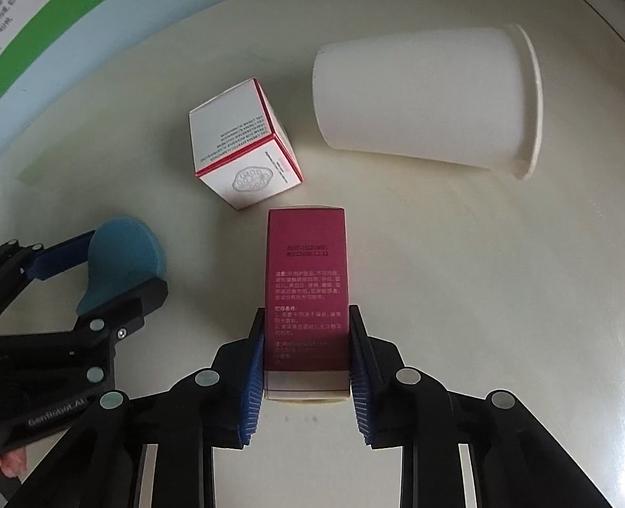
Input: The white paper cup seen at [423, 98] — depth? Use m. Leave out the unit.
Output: 0.100
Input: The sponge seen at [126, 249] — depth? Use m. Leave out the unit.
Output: 0.160
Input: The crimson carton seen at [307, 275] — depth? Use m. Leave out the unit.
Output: 0.109
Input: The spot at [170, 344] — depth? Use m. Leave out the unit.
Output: 0.155
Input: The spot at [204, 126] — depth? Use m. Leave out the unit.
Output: 0.137
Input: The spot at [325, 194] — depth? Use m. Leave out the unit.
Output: 0.155
